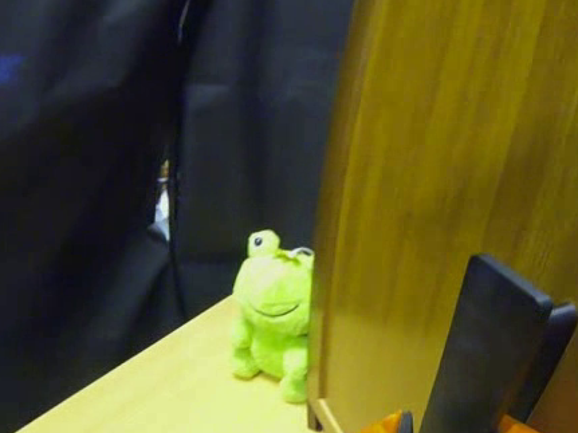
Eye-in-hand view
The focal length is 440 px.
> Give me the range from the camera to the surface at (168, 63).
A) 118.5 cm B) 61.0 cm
B) 61.0 cm
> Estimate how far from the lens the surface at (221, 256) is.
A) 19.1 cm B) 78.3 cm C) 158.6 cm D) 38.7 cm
B) 78.3 cm
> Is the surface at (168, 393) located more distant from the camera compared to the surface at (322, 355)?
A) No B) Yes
B) Yes
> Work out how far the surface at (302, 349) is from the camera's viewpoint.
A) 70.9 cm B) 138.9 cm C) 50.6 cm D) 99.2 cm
C) 50.6 cm
